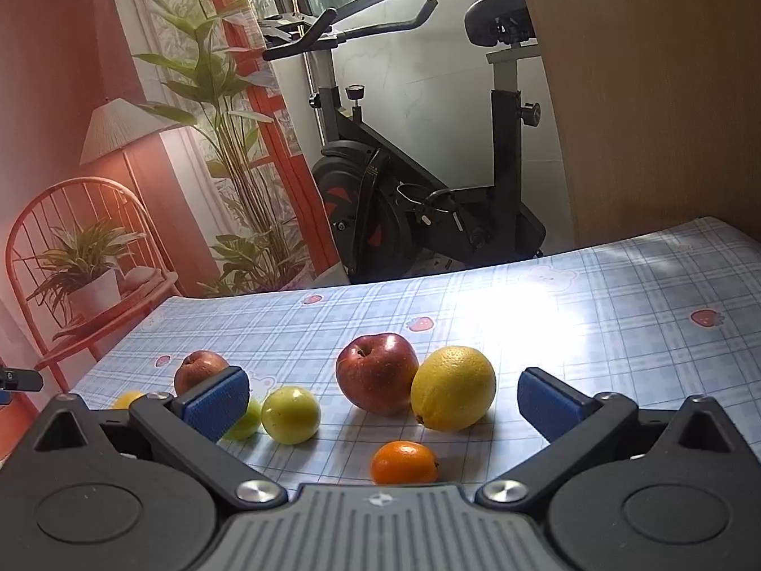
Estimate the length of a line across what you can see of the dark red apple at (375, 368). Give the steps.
Real size: about 6.2 cm
Edge pixels: (365, 411), (385, 333)
Size in pixels = sqrt((385 - 365)^2 + (411 - 333)^2) = 81 px
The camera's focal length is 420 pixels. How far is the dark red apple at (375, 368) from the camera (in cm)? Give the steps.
Distance = focal length * real size / size in pixels = 420 * 6.2 / 81 = 32.1 cm
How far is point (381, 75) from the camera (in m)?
1.442
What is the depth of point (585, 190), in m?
0.541
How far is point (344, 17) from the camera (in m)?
1.395
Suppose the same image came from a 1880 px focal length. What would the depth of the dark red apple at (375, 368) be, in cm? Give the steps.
Distance = focal length * real size / size in pixels = 1880 * 6.2 / 81 = 143.9 cm
